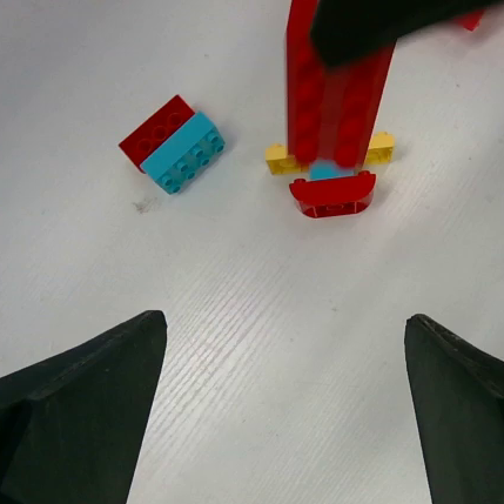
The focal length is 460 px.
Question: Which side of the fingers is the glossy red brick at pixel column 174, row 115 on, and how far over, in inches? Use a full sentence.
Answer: With respect to the gripper tips, the lateral displacement of the glossy red brick at pixel column 174, row 115 is 3.7 in left.

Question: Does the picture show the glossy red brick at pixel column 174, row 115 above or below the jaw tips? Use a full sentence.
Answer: In the picture, the glossy red brick at pixel column 174, row 115 is above the jaw tips.

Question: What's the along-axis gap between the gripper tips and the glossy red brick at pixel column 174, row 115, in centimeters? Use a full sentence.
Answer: Along where the gripper points, the separation between its tips and the glossy red brick at pixel column 174, row 115 is 24.3 cm.

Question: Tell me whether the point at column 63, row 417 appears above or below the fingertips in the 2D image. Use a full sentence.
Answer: In the 2D image, the point at column 63, row 417 is below the fingertips.

